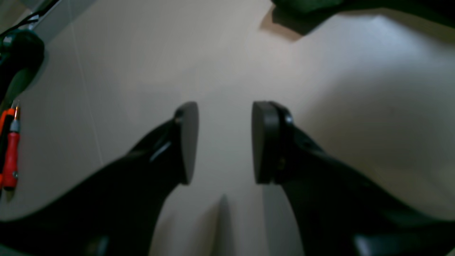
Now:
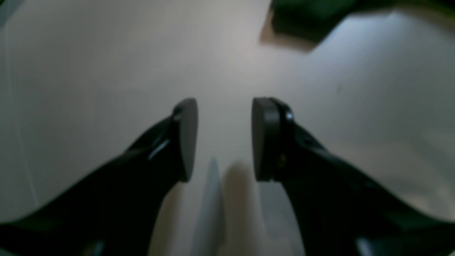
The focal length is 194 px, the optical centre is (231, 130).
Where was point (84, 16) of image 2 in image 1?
[148, 25]
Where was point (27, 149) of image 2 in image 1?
[98, 138]
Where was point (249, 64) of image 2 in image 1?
[299, 77]
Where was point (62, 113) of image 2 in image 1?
[127, 110]
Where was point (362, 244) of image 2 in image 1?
on the gripper
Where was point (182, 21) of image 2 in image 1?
[236, 33]
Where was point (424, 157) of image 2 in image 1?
out of view
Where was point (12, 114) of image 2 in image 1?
[87, 108]
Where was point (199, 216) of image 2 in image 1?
[243, 215]
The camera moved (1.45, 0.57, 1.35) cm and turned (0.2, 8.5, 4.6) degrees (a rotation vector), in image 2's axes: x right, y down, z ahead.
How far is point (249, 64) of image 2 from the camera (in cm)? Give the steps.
Match in image 1: (299, 77)
Lens distortion: small
Without the rotation = (299, 77) rotated by (-0.2, -8.5, -4.6) degrees = (264, 76)
Shift in x = 264 - 249 = 15 px
Pixels from centre = 264 - 231 = 33 px
Depth = (focal length * move right - pixels from centre * move ahead) / shift = (194 * 1.45 - 33 * 1.35) / 15 = (281.3 - 44.55) / 15 = 236.75 / 15 = 15.8 cm
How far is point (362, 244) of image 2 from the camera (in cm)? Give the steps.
Match in image 1: it moves with the camera, so can't triangulate
Estimated depth ≈ 5.0 cm
